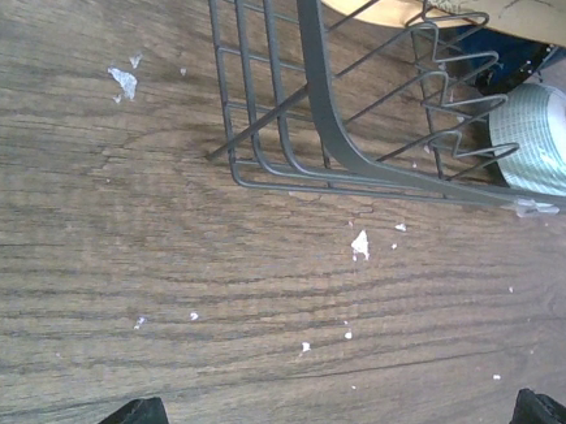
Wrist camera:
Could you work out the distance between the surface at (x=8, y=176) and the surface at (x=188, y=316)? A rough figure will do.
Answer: 9cm
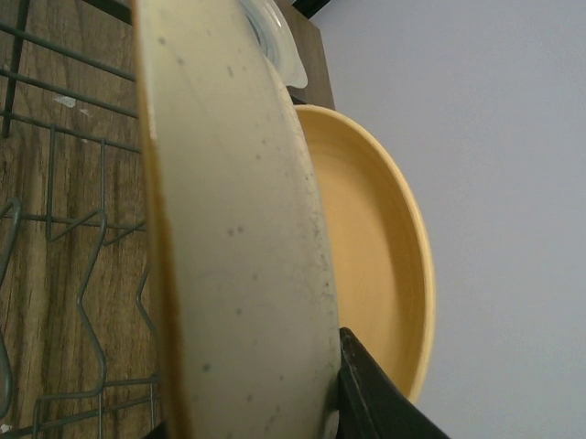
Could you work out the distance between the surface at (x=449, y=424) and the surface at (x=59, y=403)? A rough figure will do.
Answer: 37cm
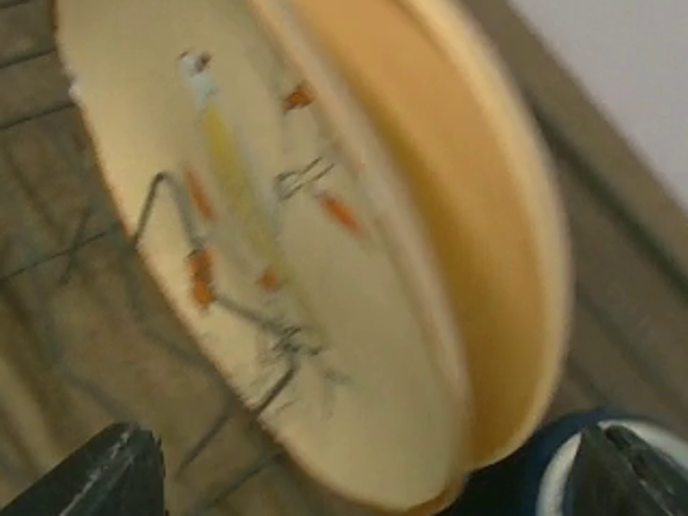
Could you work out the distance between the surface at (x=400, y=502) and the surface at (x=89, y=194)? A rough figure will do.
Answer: 19cm
